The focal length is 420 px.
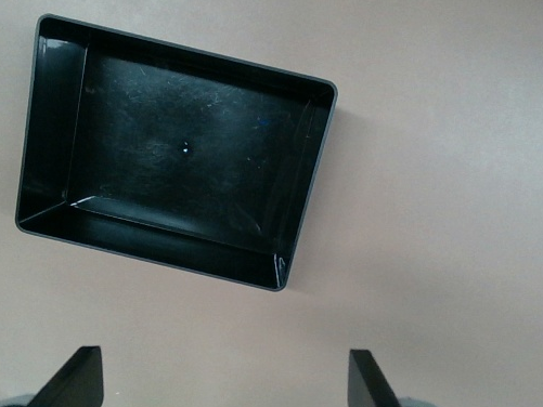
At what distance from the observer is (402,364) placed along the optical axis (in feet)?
2.009

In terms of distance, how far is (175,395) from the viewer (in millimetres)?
624

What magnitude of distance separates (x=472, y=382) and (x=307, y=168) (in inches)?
16.08

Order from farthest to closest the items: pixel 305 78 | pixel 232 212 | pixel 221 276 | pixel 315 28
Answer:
1. pixel 232 212
2. pixel 315 28
3. pixel 221 276
4. pixel 305 78

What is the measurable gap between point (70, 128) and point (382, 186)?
41.6 centimetres

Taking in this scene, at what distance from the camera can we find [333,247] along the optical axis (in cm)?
57.8

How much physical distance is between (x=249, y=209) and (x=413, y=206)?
21.9cm

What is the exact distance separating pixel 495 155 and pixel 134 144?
473mm

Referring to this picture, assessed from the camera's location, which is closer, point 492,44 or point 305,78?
point 305,78

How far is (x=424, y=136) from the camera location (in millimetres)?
548

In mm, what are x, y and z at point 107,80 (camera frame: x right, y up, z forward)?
(-212, 159, 535)

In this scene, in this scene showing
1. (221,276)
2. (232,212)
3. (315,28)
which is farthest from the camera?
(232,212)

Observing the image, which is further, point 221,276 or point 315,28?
point 315,28

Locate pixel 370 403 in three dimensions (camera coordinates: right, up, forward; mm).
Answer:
(28, -56, 118)

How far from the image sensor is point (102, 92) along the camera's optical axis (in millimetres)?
538

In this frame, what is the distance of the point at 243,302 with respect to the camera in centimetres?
59.5

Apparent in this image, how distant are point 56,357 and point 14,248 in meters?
0.176

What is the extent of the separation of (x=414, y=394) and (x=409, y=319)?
122mm

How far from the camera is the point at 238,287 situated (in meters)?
0.591

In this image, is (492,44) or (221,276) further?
(492,44)

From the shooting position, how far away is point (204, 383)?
2.035 ft

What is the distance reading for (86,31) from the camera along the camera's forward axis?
460 mm

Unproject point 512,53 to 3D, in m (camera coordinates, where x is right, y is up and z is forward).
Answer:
(0.298, 0.186, 0.527)
